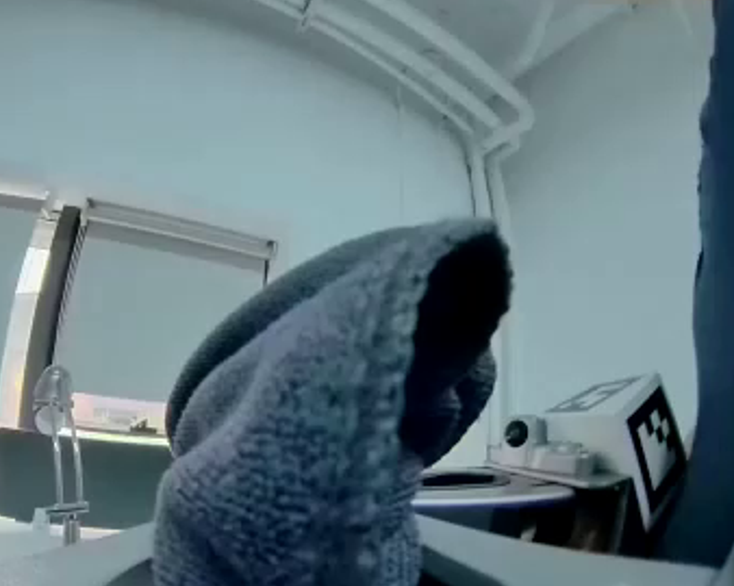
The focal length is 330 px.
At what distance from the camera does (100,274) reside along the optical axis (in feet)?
2.909

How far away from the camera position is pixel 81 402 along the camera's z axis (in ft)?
3.084

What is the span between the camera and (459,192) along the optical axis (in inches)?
74.05

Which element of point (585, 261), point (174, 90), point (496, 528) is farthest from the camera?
point (585, 261)

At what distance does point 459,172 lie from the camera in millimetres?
1942

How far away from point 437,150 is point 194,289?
1.524 metres

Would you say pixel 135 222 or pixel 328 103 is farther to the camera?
pixel 328 103

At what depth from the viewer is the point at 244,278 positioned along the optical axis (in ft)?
3.881

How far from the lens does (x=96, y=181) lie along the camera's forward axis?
827 millimetres

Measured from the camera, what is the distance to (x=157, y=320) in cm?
96.2

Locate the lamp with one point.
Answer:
[57, 441]

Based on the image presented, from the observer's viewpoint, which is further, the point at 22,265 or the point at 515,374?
the point at 515,374

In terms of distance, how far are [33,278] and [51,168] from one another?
0.379 meters

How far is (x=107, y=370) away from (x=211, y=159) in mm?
816

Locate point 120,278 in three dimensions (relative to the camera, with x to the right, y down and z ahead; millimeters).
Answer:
(-823, -73, 922)

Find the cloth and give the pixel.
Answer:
(322, 506)

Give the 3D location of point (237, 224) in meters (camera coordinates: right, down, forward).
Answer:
(-0.469, -0.265, 1.153)

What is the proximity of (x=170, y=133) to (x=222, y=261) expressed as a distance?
20.03 inches

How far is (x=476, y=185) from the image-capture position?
195.0 centimetres
